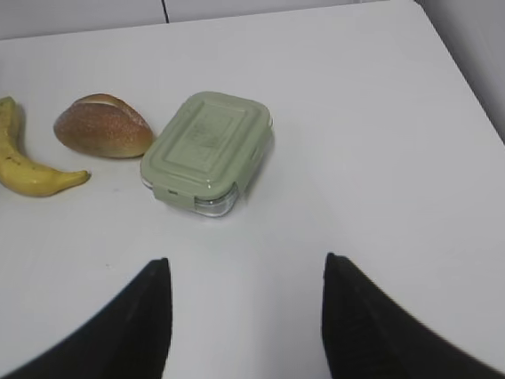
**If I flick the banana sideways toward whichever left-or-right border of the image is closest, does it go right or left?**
left

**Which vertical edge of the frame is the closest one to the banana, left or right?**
left

